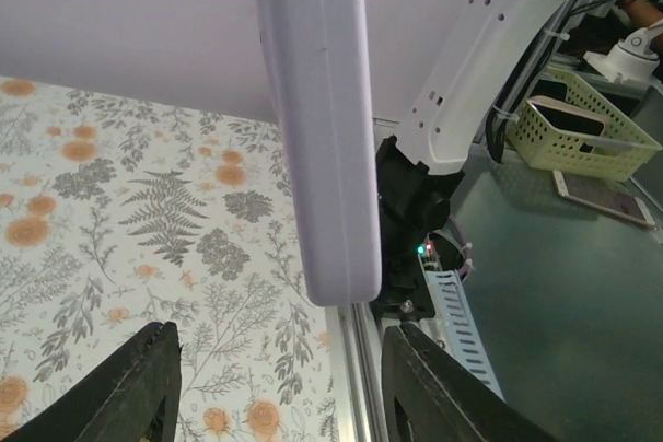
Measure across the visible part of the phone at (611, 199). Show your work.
Physical span ≈ 16.1 cm
Endpoints: (553, 178), (650, 213)
Span in pixels = √((650 − 553)² + (213 − 178)²) = 103 px
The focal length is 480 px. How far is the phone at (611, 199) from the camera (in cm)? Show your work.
Depth = focal length × physical span ÷ span in pixels = 480 × 16.1 ÷ 103 = 75.0 cm
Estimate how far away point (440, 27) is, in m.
0.74
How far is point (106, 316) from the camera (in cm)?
43.6
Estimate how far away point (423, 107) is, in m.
0.46
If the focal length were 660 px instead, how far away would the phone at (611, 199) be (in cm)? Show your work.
Depth = focal length × physical span ÷ span in pixels = 660 × 16.1 ÷ 103 = 103.2 cm
